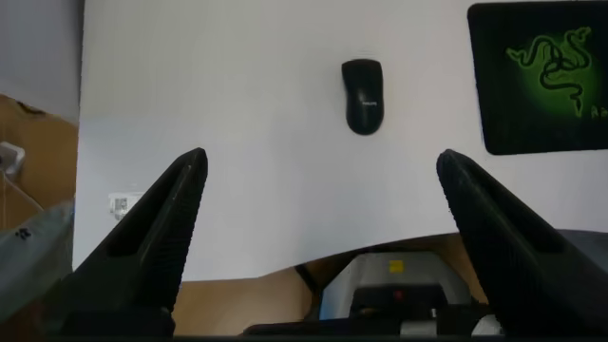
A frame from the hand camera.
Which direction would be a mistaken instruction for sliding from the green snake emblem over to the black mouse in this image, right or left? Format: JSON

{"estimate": "right"}

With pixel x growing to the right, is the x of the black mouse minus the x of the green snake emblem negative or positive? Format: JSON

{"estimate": "negative"}

